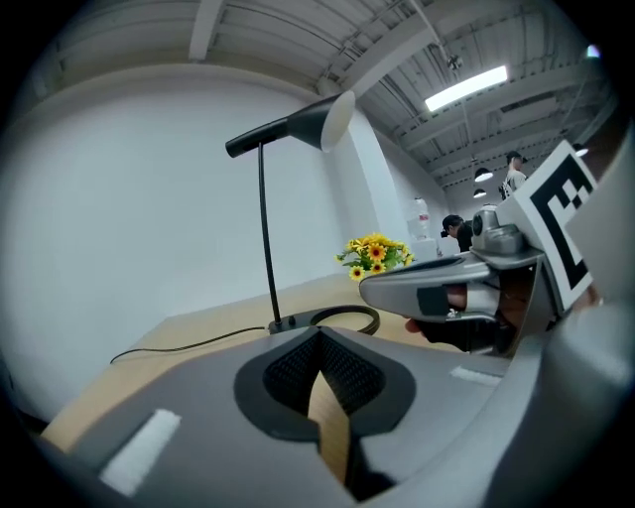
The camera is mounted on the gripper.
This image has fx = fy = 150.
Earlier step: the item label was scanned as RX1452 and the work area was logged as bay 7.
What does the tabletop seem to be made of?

Light-coloured wood

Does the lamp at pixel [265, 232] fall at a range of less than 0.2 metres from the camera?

no

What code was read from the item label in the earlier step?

RX1452

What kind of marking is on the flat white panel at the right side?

A black and white blocky square pattern

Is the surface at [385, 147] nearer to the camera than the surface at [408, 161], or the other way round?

The surface at [385, 147] is nearer the lens.

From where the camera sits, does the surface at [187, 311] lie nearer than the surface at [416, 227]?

yes

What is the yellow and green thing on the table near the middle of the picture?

It is a bunch of yellow flowers with green leaves.

